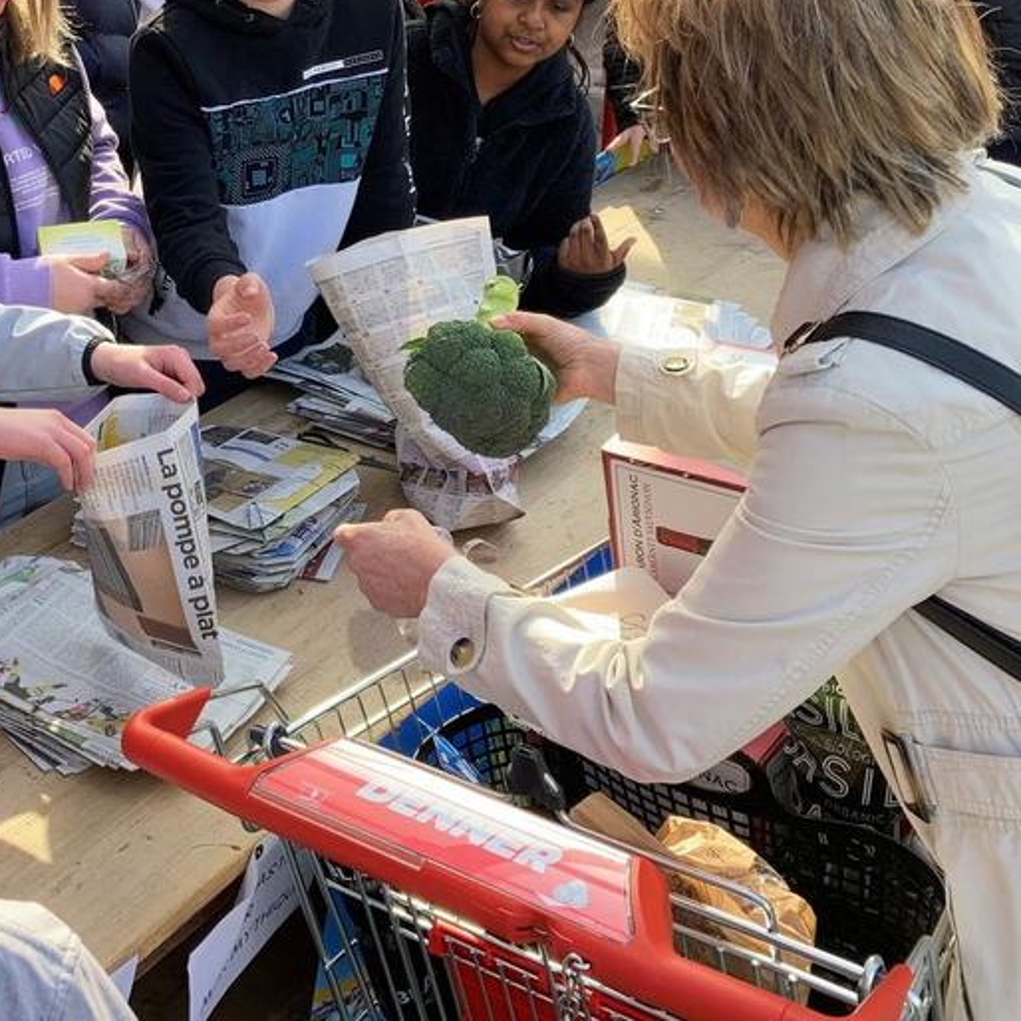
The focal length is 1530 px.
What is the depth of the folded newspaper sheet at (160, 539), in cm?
173.8
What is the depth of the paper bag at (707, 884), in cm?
144.1
